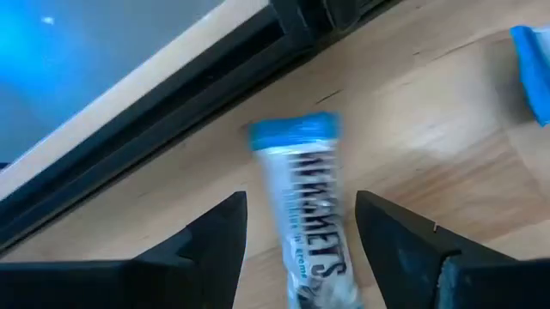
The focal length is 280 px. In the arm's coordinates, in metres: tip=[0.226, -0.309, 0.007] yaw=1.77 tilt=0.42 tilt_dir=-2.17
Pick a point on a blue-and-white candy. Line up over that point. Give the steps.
Blue-and-white candy: at (302, 215)
Spot straight below the gripper: (308, 202)
Error right in the picture ≈ -0.002 m
Error up in the picture ≈ -0.006 m
Picture right, in the arm's axes = (cos(yaw), sin(yaw)) = (cos(1.77), sin(1.77)) = (-0.198, 0.980)
Picture up, in the arm's axes = (-sin(yaw), cos(yaw)) = (-0.980, -0.198)
Move = error right × picture right + error up × picture up = -0.002 × (-0.198, 0.980) + (-0.006) × (-0.980, -0.198) = (0.006, -0.001) m
New position = tip + move = (0.226, -0.309) + (0.006, -0.001) = (0.232, -0.310) m
Distance to move = √(0.006² + (-0.001)²) = 0.006 m
Lined up before the move (within 0.02 m)? 0.006 < 0.02, so yes
